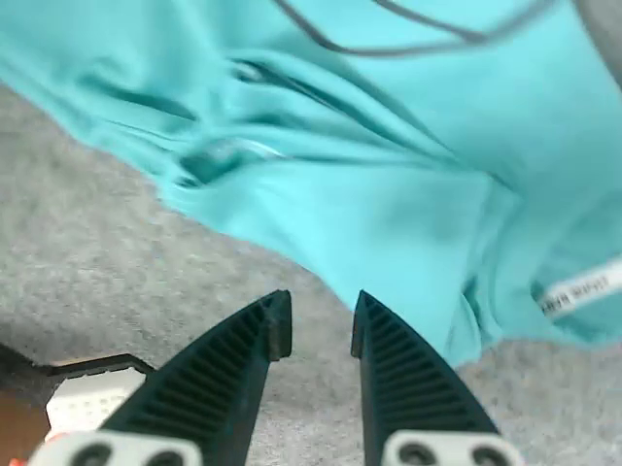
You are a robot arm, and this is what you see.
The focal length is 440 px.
Length of the straight line joining the surface at (583, 218) and the white strip label at (584, 287) in inches? No need to be exact. Return JSON.
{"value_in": 1}
Between the surface at (400, 438) and the surface at (386, 200), which is further from where the shot was taken? Return JSON.
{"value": "surface at (386, 200)"}
Say the depth of the white strip label at (584, 287). In inches, please. No need to be exact. Return JSON.
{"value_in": 6}
Check which of the surface at (478, 286) and the surface at (87, 319) is farther from the camera. Return JSON.
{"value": "surface at (87, 319)"}
what is distance between the surface at (400, 438) and the surface at (87, 319)
In inches, please. No need to be exact. Return JSON.
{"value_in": 8}
